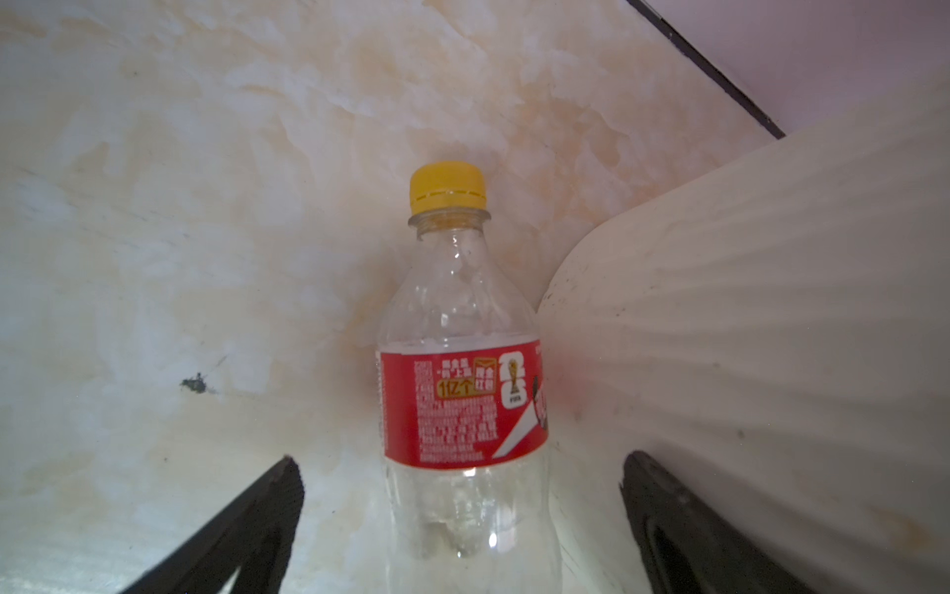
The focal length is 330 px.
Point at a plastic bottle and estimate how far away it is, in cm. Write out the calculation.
Pixel: (460, 349)
Endpoints: (379, 383), (541, 376)
Size in the image = sqrt((541 - 379)^2 + (383 - 376)^2) = 162 px
Physical size ≈ 5.3 cm
Depth = focal length * physical size / size in the image = 330 * 5.3 / 162 = 10.8 cm
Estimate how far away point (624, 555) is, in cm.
9.3
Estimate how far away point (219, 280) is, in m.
0.129
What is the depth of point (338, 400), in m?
0.139
